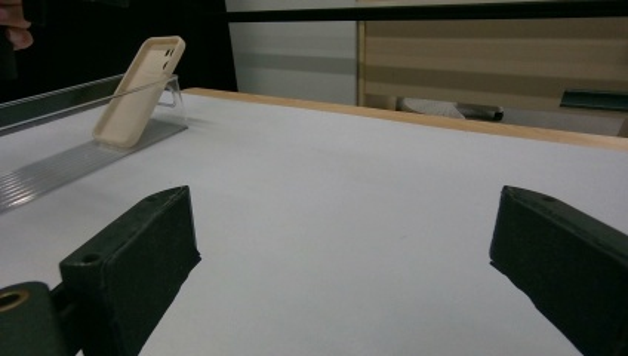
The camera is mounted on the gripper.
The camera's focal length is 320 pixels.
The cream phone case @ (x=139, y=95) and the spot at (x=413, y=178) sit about 336 millimetres from each other.
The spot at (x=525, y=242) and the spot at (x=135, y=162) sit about 396 millimetres from each other.
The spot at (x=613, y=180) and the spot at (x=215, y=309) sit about 347 millimetres from each other.
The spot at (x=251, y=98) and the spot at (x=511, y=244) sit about 585 millimetres from each other.
